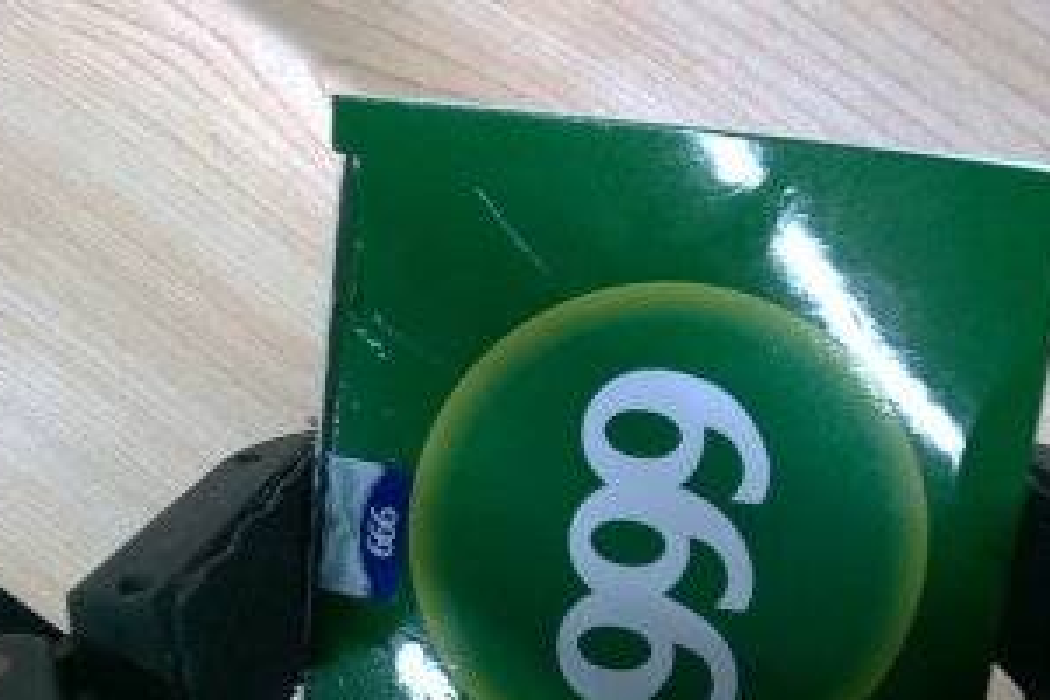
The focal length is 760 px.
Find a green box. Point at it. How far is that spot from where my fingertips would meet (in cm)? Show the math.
Where the fingertips would meet: at (636, 464), depth ≈ 11.2 cm
Green box: at (694, 337), depth ≈ 6.8 cm
Ahead = object depth − fingertip depth = 6.8 − 11.2 = -4.4 cm
Right of the fingertips ≈ 0.2 cm
Down from the fingertips ≈ -1.4 cm
Distance = √(ahead² + right² + down²) = √((-4.4)² + 0.2² + (-1.4)²) = 4.6 cm
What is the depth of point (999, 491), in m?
0.069
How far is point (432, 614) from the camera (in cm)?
7.5
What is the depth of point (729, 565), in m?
0.077
